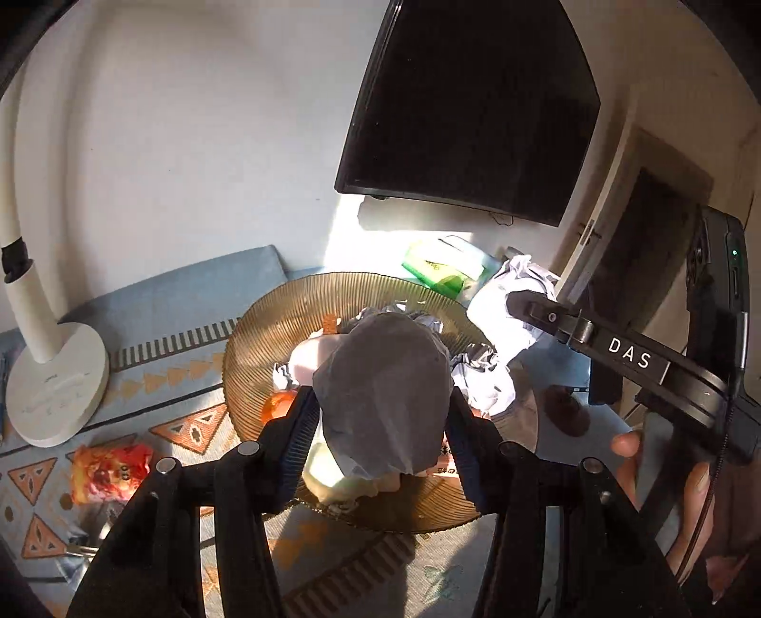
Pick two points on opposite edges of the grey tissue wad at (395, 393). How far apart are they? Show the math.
Physical span ≈ 4.8 cm
Edges: (320, 403), (452, 386)
Span in the image = √((452 - 320)² + (403 - 386)²) = 133 px
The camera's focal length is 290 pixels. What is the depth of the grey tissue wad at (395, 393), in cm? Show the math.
Depth = focal length · physical span / span in the image = 290 · 4.8 / 133 = 10.5 cm
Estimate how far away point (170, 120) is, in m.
0.191
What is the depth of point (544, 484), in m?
0.061
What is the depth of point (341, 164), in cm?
27.4
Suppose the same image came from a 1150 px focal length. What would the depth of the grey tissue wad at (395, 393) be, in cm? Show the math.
Depth = focal length · physical span / span in the image = 1150 · 4.8 / 133 = 41.5 cm
